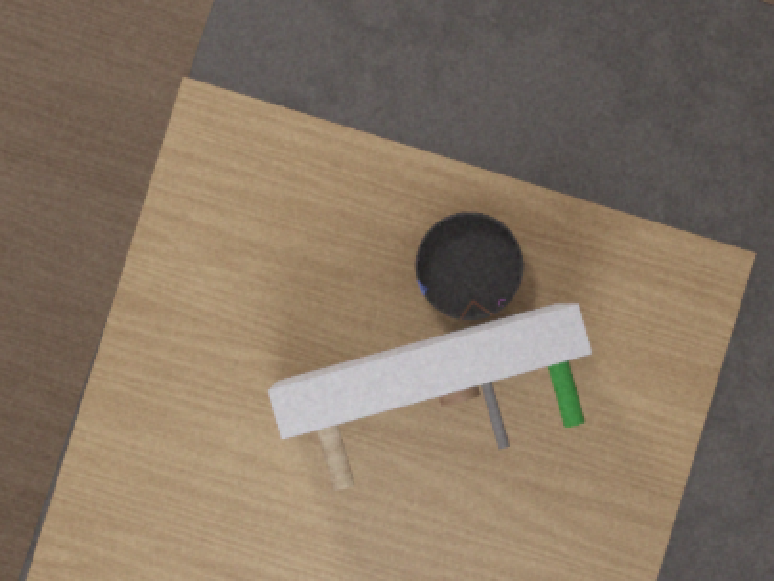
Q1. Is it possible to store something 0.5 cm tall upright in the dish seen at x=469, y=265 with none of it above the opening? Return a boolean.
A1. true

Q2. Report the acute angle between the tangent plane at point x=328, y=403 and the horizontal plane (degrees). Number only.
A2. 0

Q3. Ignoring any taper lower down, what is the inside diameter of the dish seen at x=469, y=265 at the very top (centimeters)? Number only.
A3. 7.2

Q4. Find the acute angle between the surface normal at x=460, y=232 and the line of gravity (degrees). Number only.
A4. 0

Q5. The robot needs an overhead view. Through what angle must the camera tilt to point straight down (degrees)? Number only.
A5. 1

